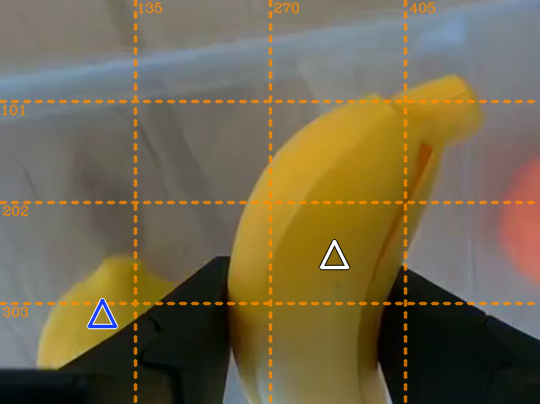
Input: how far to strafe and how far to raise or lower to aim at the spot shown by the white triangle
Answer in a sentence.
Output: For the TCP to aim directly at the spot shown by the white triangle, the required in-plane correction is 0.2 centimetres to the right and 2.0 centimetres up.
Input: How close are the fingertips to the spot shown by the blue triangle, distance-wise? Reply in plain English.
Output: Straight-line range from the fingertips to the spot shown by the blue triangle: 5.4 centimetres.
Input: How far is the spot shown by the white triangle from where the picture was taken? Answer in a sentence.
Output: The spot shown by the white triangle is at a depth of 7.9 centimetres.
